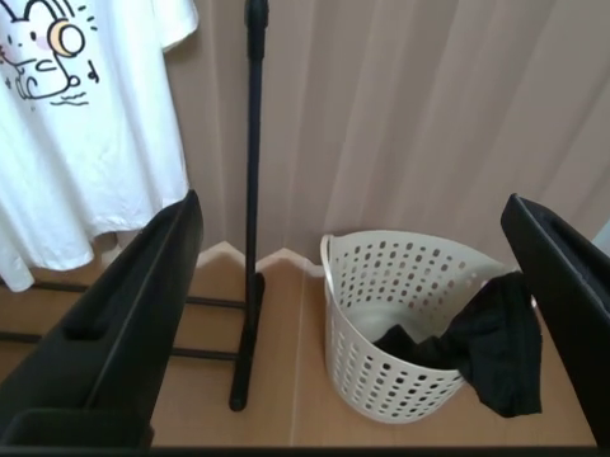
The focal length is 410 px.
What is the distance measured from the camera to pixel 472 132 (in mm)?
979

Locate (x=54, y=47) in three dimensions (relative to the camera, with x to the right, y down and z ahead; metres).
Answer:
(-0.386, -0.280, 0.657)

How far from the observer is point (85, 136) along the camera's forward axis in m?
0.768

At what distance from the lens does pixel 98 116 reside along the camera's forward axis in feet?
2.459

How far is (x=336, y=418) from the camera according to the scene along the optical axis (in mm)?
982

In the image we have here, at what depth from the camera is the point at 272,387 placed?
3.366ft

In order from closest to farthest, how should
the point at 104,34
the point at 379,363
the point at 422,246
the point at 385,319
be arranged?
the point at 104,34, the point at 379,363, the point at 422,246, the point at 385,319

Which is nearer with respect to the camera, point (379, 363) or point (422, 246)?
point (379, 363)

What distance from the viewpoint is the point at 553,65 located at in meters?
0.859

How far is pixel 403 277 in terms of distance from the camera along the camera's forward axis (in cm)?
111.1

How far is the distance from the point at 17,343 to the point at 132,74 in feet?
2.434

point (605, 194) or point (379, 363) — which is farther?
point (605, 194)

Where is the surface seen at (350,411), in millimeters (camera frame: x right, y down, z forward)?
(112, 445, 999)

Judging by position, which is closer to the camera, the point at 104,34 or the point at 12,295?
the point at 104,34

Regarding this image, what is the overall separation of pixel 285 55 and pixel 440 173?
484mm

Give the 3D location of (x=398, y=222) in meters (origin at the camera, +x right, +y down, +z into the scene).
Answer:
(0.270, -0.016, 1.178)

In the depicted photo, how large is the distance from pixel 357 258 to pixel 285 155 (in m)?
0.327

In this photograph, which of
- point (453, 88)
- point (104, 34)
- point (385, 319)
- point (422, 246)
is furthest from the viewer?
point (385, 319)

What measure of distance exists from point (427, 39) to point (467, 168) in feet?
1.154

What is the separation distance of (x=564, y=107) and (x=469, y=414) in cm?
77.6

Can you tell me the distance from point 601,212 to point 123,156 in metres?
1.220

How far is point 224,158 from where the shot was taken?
3.651 ft

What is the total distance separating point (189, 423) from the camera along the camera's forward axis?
0.940m
